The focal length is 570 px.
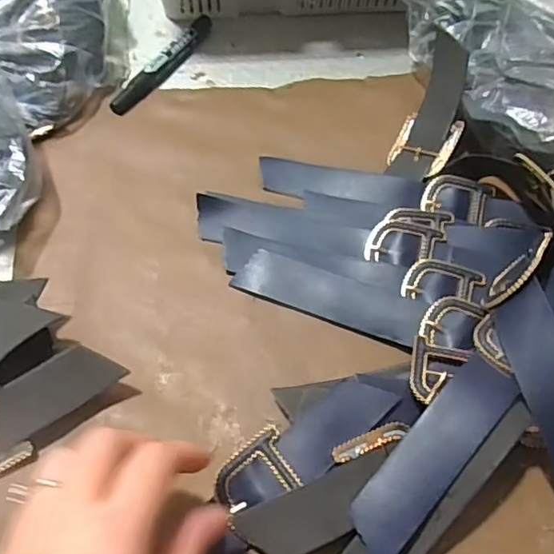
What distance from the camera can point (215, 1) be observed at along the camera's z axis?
507mm

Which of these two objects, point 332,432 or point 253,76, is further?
point 253,76

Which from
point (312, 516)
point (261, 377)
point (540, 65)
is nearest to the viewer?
point (312, 516)

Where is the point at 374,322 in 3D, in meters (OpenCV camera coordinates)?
(0.062, 0.029, 0.358)

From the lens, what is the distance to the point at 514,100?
389 millimetres

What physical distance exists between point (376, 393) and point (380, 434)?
22 mm

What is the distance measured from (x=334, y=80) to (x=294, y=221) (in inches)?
6.32

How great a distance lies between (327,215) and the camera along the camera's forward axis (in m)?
0.406

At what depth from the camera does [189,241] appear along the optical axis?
0.393 meters

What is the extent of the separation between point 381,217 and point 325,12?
239 millimetres

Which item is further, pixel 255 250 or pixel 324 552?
pixel 255 250

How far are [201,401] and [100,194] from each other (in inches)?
6.78

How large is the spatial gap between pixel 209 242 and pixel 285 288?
2.50 inches

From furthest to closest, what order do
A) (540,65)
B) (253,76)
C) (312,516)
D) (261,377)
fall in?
(253,76) → (540,65) → (261,377) → (312,516)

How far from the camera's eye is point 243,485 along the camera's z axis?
0.980ft

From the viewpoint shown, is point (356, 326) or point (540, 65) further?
point (540, 65)

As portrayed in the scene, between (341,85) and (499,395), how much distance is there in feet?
0.985

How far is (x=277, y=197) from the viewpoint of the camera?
16.31 inches

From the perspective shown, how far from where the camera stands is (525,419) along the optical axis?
0.973ft

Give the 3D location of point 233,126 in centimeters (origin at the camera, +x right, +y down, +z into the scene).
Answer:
(-3.4, -12.0, 45.2)

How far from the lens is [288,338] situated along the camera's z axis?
362 mm

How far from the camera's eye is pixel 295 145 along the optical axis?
44.6cm

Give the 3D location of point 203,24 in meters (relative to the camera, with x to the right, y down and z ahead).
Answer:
(-0.066, -0.226, 0.510)
